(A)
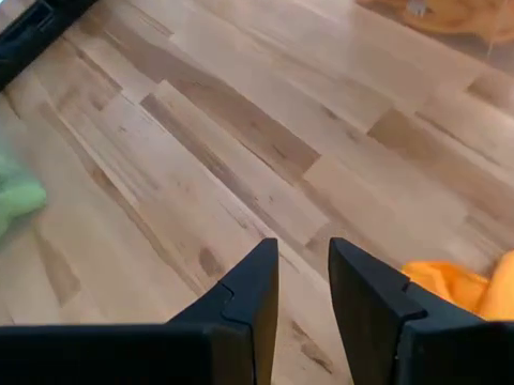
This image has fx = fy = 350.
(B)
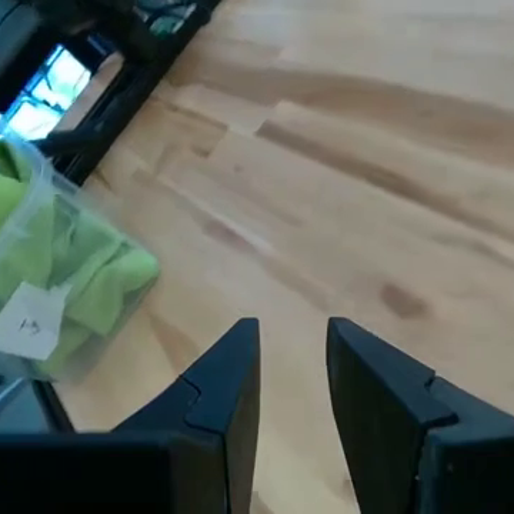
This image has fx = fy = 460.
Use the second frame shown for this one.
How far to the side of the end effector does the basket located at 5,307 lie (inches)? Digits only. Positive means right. -7.8
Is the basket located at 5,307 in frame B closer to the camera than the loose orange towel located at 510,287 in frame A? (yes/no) No.
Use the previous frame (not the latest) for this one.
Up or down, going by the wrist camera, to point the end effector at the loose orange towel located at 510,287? down
